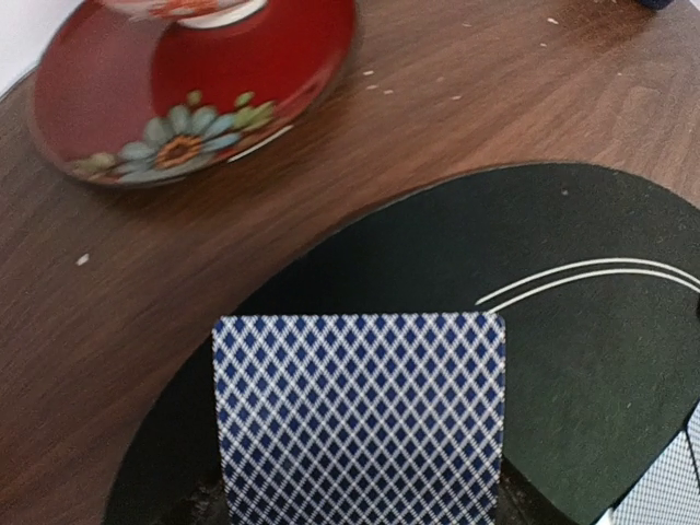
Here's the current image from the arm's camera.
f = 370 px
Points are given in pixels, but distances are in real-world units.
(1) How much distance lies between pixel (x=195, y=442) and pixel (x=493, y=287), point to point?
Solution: Approx. 12.1 cm.
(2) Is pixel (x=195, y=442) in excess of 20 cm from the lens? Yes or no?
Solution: No.
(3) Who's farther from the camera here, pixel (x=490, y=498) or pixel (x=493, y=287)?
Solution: Pixel (x=493, y=287).
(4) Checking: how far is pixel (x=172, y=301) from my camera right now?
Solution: Approx. 12.0 cm.
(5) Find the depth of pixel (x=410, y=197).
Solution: Approx. 13.4 cm.
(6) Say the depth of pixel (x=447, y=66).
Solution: Approx. 15.2 cm.
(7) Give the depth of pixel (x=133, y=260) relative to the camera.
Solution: Approx. 12.1 cm.
